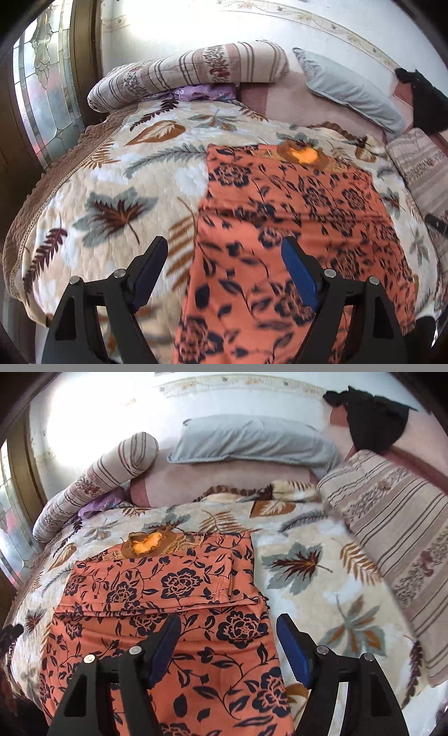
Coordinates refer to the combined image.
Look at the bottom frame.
Between pixel (171, 537) and pixel (326, 512), which is further from where the shot was taken?
=> pixel (326, 512)
Say whether the leaf-print quilt located at (321, 551) is located less than 100 mm from the camera that shot this. Reply YES or NO.
=> NO
What's the camera's distance to pixel (310, 441)?
=> approximately 409 mm
how far between the leaf-print quilt located at (321, 551) and pixel (310, 441)
=> approximately 392 mm
